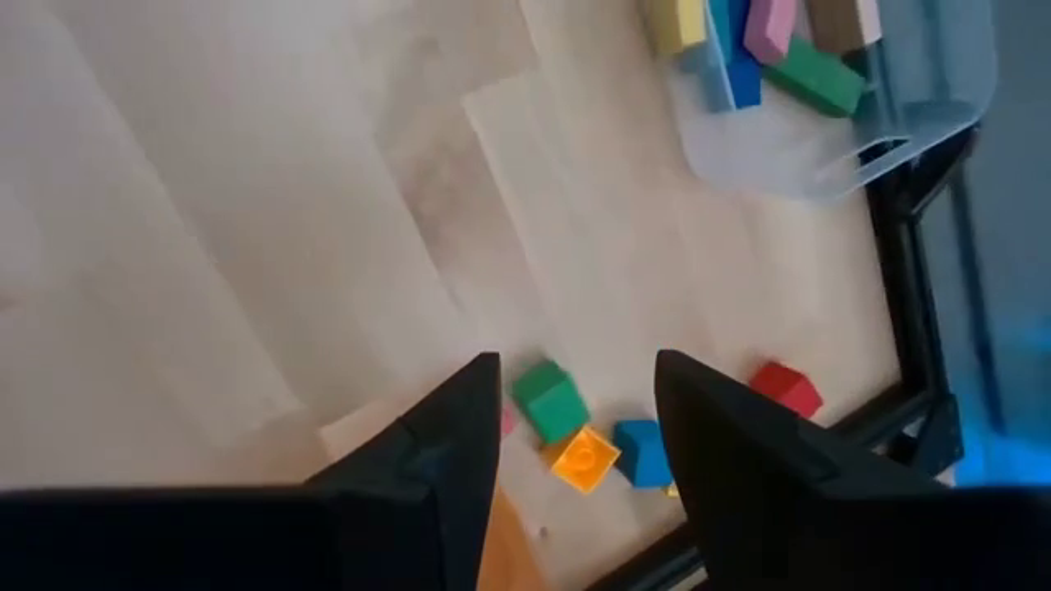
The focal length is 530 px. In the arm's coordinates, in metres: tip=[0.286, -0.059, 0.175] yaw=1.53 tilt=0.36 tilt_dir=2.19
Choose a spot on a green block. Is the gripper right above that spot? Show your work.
Green block: pixel (546, 399)
Spot straight below the gripper: (447, 283)
Error right in the image ~ 0.050 m
Error up in the image ~ -0.062 m
Image right, in the arm's axes = (cos(yaw), sin(yaw)) = (cos(1.53), sin(1.53)) = (0.041, 0.999)
Image up, in the arm's axes = (-sin(yaw), cos(yaw)) = (-0.999, 0.041)
Move = error right * image right + error up * image up = 0.050 * (0.041, 0.999) + (-0.062) * (-0.999, 0.041) = (0.064, 0.047) m
New position = tip + move = (0.286, -0.059) + (0.064, 0.047) = (0.350, -0.012) m
Distance to move = sqrt(0.064**2 + 0.047**2) = 0.079 m
Lined up (within 0.02 m)? 0.079 >= 0.02, so no
